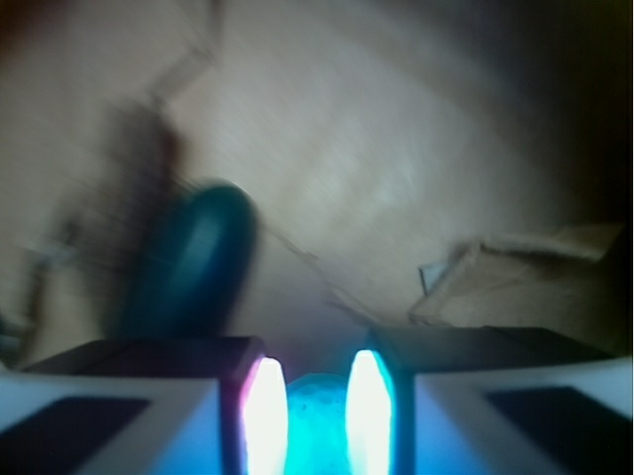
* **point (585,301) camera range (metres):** 0.086
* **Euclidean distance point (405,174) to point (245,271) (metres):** 0.054
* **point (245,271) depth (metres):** 0.091
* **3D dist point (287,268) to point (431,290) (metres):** 0.042
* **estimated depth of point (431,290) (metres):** 0.094
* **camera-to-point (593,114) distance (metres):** 0.085
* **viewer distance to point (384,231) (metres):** 0.096
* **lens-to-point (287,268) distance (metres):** 0.098
